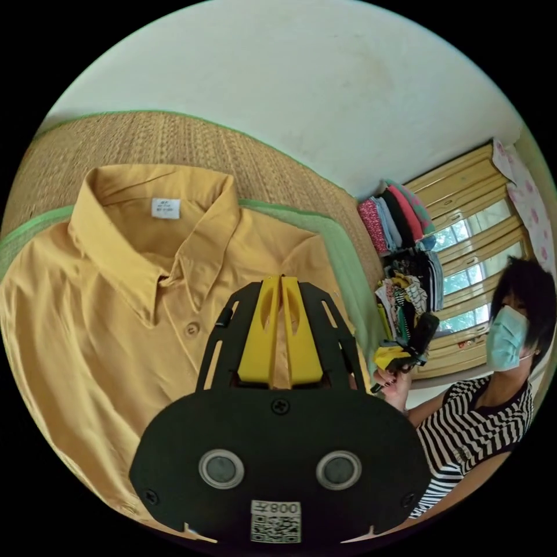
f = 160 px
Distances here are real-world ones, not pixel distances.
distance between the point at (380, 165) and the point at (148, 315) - 1042 mm
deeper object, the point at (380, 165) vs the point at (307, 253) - The point at (380, 165)
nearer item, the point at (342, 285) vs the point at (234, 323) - The point at (234, 323)
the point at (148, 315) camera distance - 119 mm
